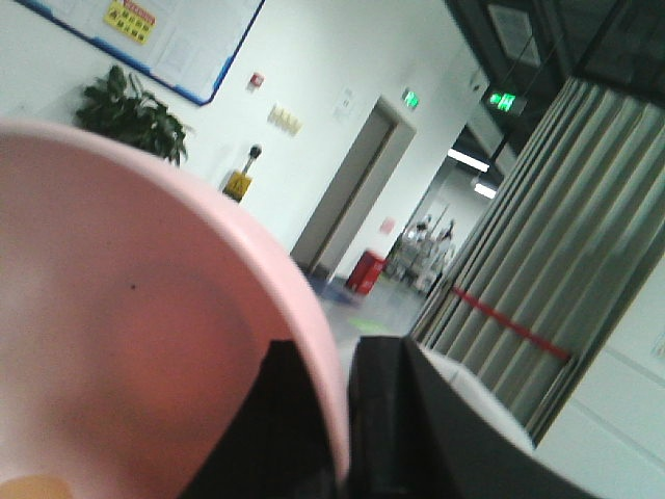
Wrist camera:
Between the point at (167, 36) and the point at (103, 411), the one more in the foreground is the point at (103, 411).
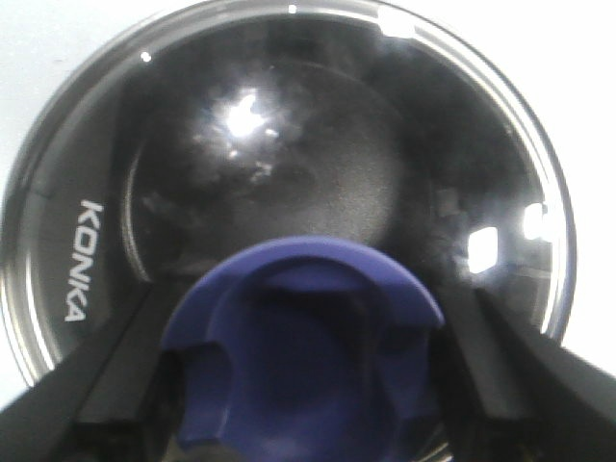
Between the point at (98, 431) and the point at (237, 99), the one more in the foreground is the point at (98, 431).
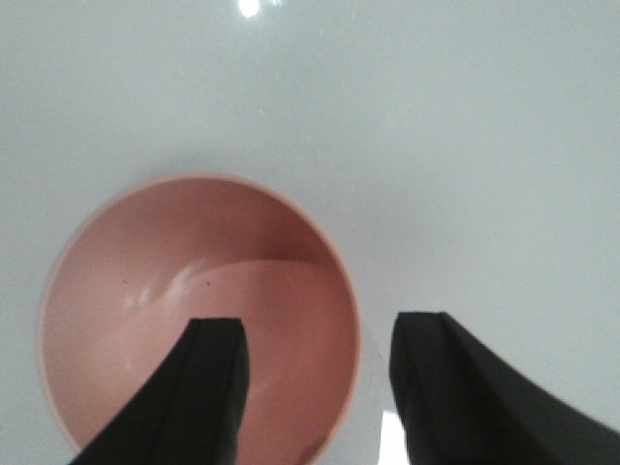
Between the point at (165, 373) and the point at (293, 112), the one more in the foreground is the point at (165, 373).
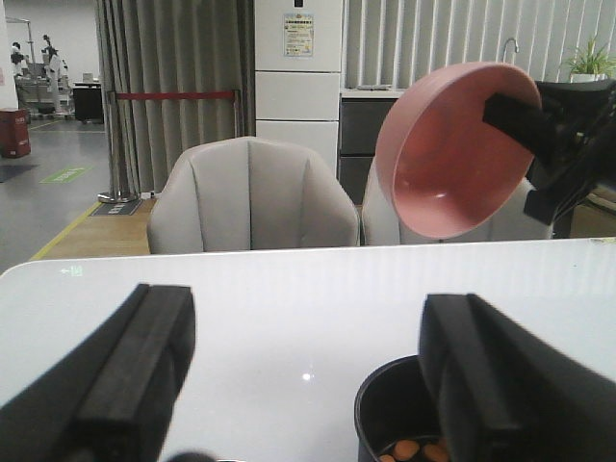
Between the point at (429, 221) and the point at (57, 280), the one more in the foreground is the point at (429, 221).
